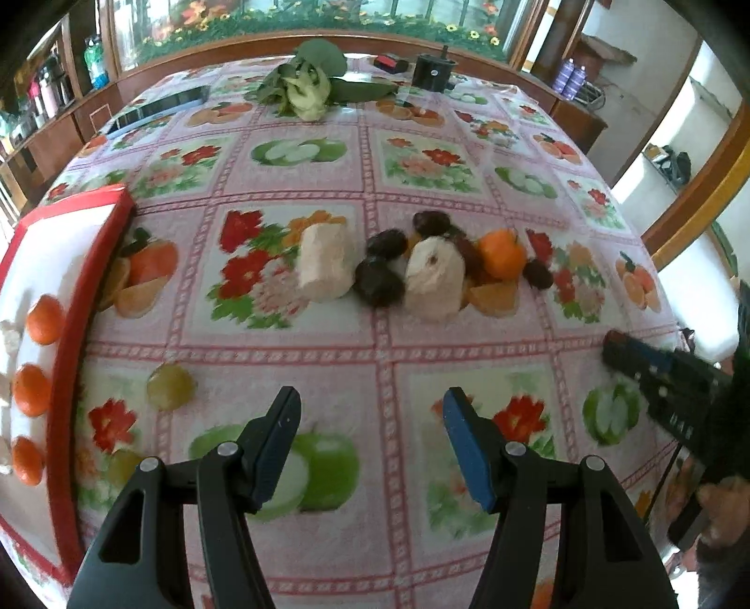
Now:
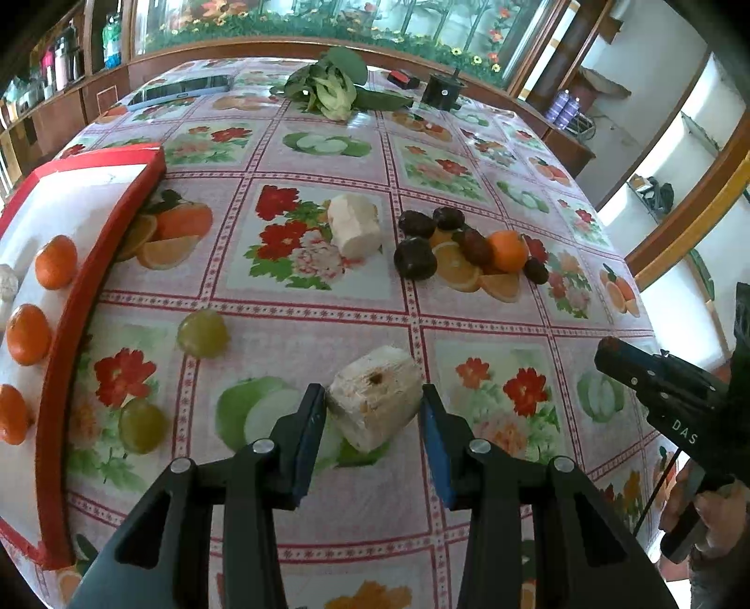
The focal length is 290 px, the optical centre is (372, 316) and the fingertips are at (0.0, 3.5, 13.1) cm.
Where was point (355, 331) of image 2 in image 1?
[317, 373]
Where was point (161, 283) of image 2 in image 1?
[136, 332]
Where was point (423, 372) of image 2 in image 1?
[392, 414]
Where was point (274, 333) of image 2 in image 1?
[236, 380]
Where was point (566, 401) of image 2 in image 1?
[567, 427]
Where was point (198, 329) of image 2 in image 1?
[165, 381]
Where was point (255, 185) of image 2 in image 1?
[220, 212]
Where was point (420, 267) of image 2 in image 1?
[387, 294]
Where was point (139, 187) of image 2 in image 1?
[108, 232]
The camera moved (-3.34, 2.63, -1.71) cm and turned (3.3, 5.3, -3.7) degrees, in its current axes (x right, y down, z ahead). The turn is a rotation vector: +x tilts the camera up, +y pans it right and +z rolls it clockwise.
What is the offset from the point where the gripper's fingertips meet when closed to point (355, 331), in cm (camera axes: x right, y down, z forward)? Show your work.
Match in image 1: (317, 373)
Lens distortion: small
Without the rotation = (317, 373) rotated by (-3.3, -5.3, 3.7) degrees = (283, 387)
Shift in x = 283 - 355 = -72 px
Pixels from centre = 283 - 372 = -89 px
Depth = (focal length * move right - pixels from centre * move ahead) / shift = (290 * (-3.34) - (-89) * (-1.71)) / (-72) = (-968.6 - 152.19) / (-72) = -1120.79 / (-72) = 15.6 cm
Right of the camera = (x - centre x) * depth / focal length = (355 - 372) * 15.6 / 290 = -0.9 cm
Down from the camera = (y - centre y) * depth / focal length = (331 - 316) * 15.6 / 290 = 0.8 cm
Offset = (right, down, depth) - fingertips = (-0.9, 0.8, 15.6) - (0.0, 3.5, 13.1) = (-0.9, -2.7, 2.5) cm
Would the fingertips close on that exact spot? no
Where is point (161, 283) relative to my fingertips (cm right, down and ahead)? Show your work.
Match in image 1: (136, 332)
Lens distortion: too large to triangulate
Depth by eye ~ 13.4 cm
Right of the camera ~ -12.1 cm
Down from the camera ~ -1.9 cm
Offset = (right, down, depth) - fingertips = (-12.1, -1.9, 13.4) - (0.0, 3.5, 13.1) = (-12.1, -5.4, 0.3) cm
Would the fingertips close on that exact spot? no
